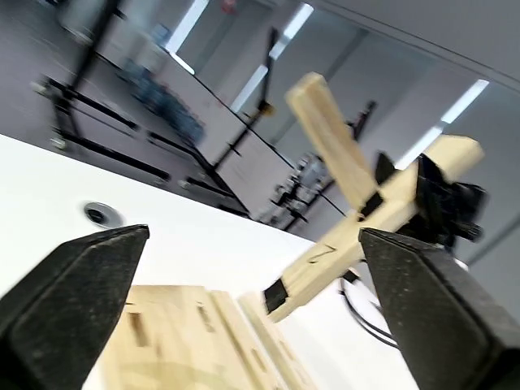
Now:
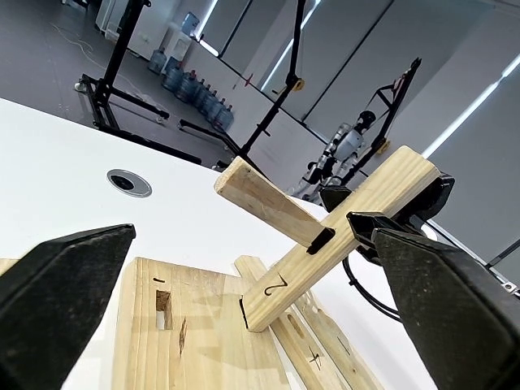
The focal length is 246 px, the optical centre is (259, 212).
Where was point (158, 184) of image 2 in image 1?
[130, 215]
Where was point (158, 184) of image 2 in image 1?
[131, 214]
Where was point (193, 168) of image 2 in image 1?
[166, 197]
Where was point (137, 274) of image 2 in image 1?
hidden
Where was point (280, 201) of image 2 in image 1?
moved
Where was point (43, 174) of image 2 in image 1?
[17, 210]
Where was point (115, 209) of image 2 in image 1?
hidden
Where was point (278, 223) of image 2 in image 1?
moved
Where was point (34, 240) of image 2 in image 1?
[10, 283]
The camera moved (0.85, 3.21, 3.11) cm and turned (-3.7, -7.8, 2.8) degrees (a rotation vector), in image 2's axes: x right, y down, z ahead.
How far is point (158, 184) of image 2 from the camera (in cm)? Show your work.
Same point in image 1: (130, 215)
Lens distortion: small
With the camera's turn undone = (130, 215) rotated by (3.7, 7.8, -2.8) degrees = (170, 205)
Disparity in y = 205 − 184 = 21 px
Pixels from centre = 205 − 212 = -7 px
Depth = (focal length × move down − pixels from centre × move ahead) / disparity = (246 × 3.21 − (-7) × 3.11) / 21 = (789.66 − (-21.77)) / 21 = 811.43 / 21 = 38.6 cm
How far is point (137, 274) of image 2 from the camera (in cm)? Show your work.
Same point in image 1: hidden, so can't triangulate
Depth by eye ≈ 20.4 cm
